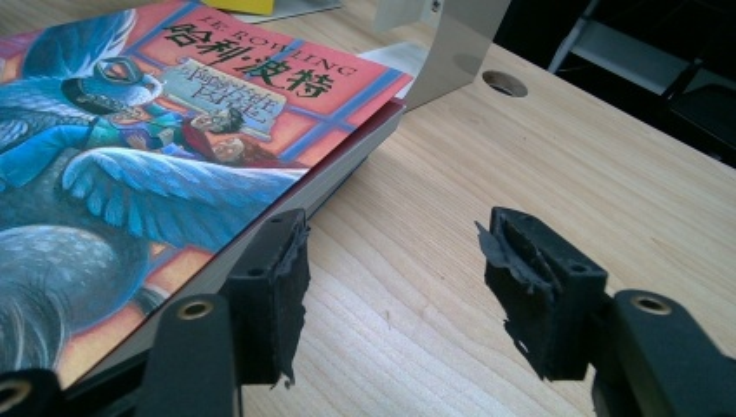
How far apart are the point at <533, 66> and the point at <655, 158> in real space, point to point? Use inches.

6.4 inches

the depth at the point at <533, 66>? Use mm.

431 millimetres

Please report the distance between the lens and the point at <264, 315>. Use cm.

6.6 centimetres

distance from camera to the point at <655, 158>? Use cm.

34.8 centimetres

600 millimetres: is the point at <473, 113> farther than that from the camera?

No

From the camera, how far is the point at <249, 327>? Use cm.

6.6 centimetres

